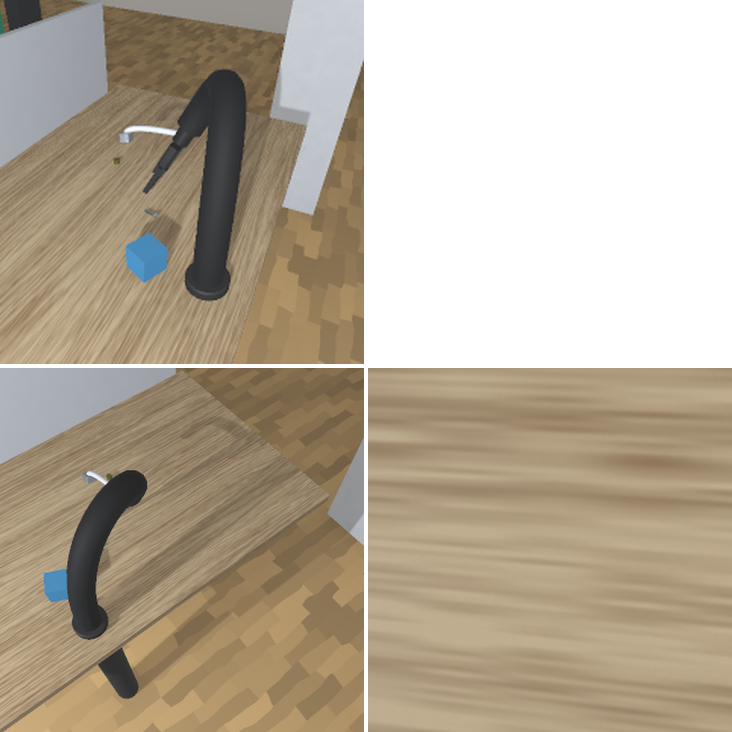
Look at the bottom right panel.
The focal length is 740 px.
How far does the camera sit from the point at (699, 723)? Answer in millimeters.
137 mm from the camera.
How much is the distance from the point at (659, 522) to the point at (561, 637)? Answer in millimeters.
Approximately 30 mm.
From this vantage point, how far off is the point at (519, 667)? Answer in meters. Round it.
That's 0.15 m.
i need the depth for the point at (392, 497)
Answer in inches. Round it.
The camera is 6 in from the point at (392, 497).
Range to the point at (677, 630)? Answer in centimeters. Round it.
It's 14 cm away.
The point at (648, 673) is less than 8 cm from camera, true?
No.
